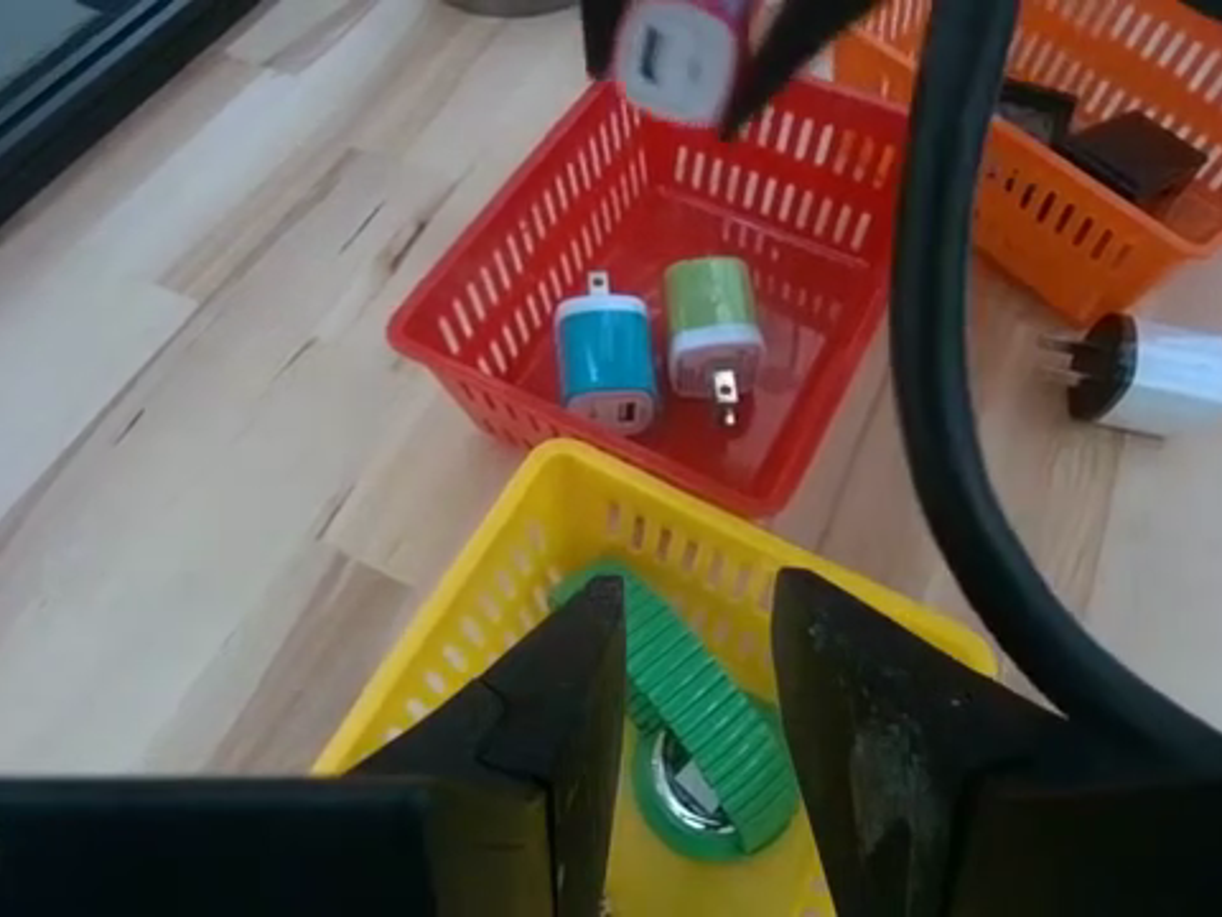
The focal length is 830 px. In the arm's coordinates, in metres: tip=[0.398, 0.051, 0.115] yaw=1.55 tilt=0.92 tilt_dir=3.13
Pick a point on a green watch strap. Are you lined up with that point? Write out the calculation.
Green watch strap: at (703, 701)
Where the gripper would land if it went straight down: (678, 787)
Error right in the picture ≈ 0.005 m
Error up in the picture ≈ 0.013 m
Picture right, in the arm's axes = (cos(yaw), sin(yaw)) = (cos(1.55), sin(1.55)) = (0.021, 1.000)
Picture up, in the arm's axes = (-sin(yaw), cos(yaw)) = (-1.000, 0.021)
Move = error right × picture right + error up × picture up = 0.005 × (0.021, 1.000) + 0.013 × (-1.000, 0.021) = (-0.013, 0.005) m
New position = tip + move = (0.398, 0.051) + (-0.013, 0.005) = (0.385, 0.056) m
Distance to move = √((-0.013)² + 0.005²) = 0.014 m
Lined up (within 0.02 m)? 0.014 < 0.02, so yes
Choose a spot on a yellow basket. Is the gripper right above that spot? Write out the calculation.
Yellow basket: at (553, 520)
Where the gripper would land if it went straight down: (678, 787)
Error right in the picture ≈ -0.031 m
Error up in the picture ≈ 0.057 m
Picture right, in the arm's axes = (cos(yaw), sin(yaw)) = (cos(1.55), sin(1.55)) = (0.021, 1.000)
Picture up, in the arm's axes = (-sin(yaw), cos(yaw)) = (-1.000, 0.021)
Move = error right × picture right + error up × picture up = -0.031 × (0.021, 1.000) + 0.057 × (-1.000, 0.021) = (-0.058, -0.030) m
New position = tip + move = (0.398, 0.051) + (-0.058, -0.030) = (0.340, 0.021) m
Distance to move = √((-0.058)² + (-0.030)²) = 0.065 m
Lined up (within 0.02 m)? 0.065 ≥ 0.02, so no
